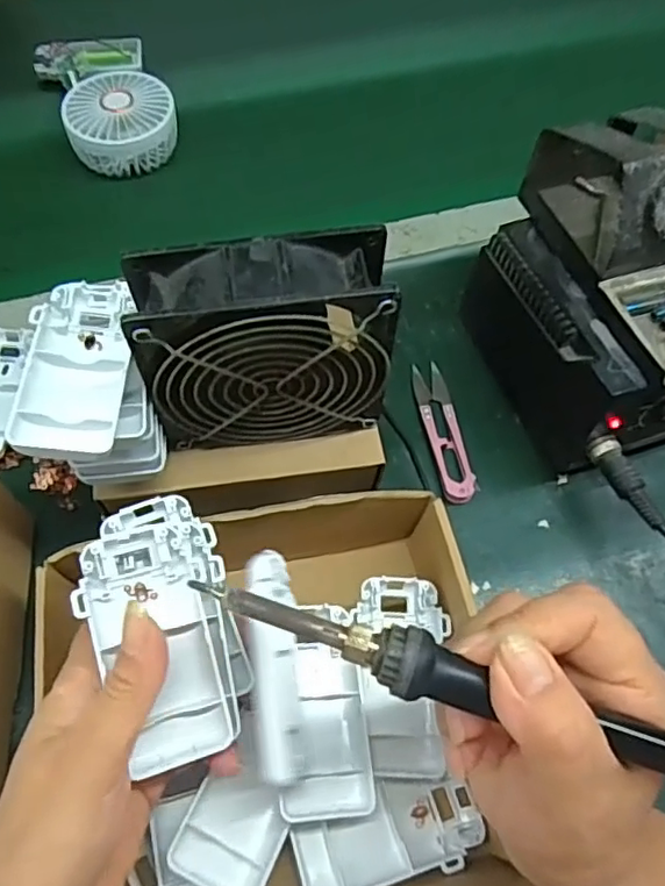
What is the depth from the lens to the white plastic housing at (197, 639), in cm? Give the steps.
Edge pixels: (119, 510), (205, 759)
Real span across the line of sight ≈ 11.1 cm
Span in pixels = √((205 - 119)² + (759 - 510)²) = 263 px
Focal length ≈ 670 px
Depth = focal length × real span / span in pixels = 670 × 11.1 / 263 = 28.3 cm
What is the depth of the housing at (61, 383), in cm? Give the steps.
Edge pixels: (85, 281), (50, 459)
Real span across the line of sight ≈ 8.6 cm
Span in pixels = √((85 - 50)² + (459 - 281)²) = 181 px
Depth = focal length × real span / span in pixels = 670 × 8.6 / 181 = 31.8 cm
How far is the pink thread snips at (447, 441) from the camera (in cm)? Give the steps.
Edge pixels: (415, 365), (456, 504)
Real span across the line of sight ≈ 9.5 cm
Span in pixels = √((456 - 415)² + (504 - 365)²) = 145 px
Depth = focal length × real span / span in pixels = 670 × 9.5 / 145 = 43.9 cm
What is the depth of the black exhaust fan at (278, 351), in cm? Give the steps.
Edge pixels: (122, 326), (396, 326)
Real span across the line of sight ≈ 13.7 cm
Span in pixels = 396 - 122 = 274 px
Depth = focal length × real span / span in pixels = 670 × 13.7 / 274 = 33.5 cm
